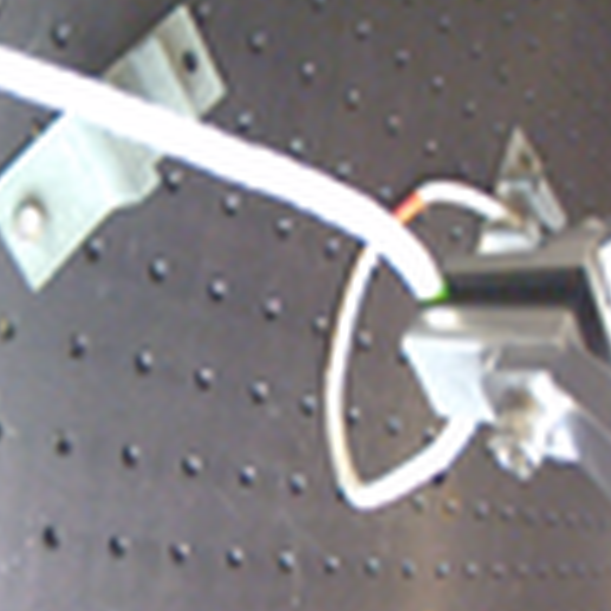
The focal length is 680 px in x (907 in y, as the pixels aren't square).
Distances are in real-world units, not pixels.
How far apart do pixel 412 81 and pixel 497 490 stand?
16.6cm

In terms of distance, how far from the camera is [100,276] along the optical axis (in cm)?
22.1

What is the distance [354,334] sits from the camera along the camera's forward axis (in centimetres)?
28.7

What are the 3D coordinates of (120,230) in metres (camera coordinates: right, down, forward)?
(-0.063, -0.019, 0.225)

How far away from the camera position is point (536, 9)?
36.7cm

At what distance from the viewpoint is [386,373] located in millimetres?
298

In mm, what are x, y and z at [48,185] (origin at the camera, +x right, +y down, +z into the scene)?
(-82, -29, 207)

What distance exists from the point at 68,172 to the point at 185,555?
111 mm

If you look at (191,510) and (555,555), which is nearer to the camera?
(191,510)

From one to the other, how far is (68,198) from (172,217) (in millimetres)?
39

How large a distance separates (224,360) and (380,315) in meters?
0.078

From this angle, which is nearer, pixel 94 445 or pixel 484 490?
pixel 94 445

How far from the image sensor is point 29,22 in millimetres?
203

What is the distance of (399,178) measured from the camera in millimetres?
301

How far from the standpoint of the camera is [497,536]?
35.1cm

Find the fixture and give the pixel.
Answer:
[94,126]

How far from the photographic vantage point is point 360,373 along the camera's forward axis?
0.289 meters

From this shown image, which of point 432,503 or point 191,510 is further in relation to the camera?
point 432,503

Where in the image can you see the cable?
(243, 159)
